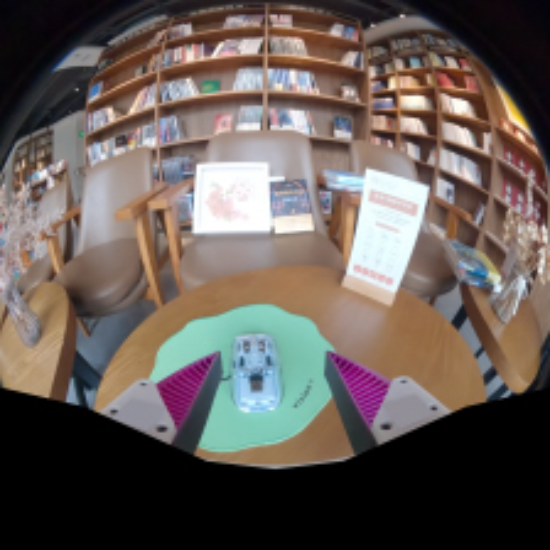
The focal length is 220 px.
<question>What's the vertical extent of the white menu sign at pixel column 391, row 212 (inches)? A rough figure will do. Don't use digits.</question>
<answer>Eight inches.</answer>
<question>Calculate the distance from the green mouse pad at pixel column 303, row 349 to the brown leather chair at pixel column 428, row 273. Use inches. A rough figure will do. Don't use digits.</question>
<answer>Twenty-four inches.</answer>
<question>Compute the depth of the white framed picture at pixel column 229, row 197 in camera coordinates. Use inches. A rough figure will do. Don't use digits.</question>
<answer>Thirty-one inches.</answer>
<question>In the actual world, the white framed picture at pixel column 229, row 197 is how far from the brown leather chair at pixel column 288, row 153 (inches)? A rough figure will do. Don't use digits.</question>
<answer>Thirteen inches.</answer>
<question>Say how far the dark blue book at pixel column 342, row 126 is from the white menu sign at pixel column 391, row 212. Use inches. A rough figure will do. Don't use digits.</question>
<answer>Sixty-nine inches.</answer>
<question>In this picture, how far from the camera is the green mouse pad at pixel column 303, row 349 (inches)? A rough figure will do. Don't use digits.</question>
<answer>Eleven inches.</answer>
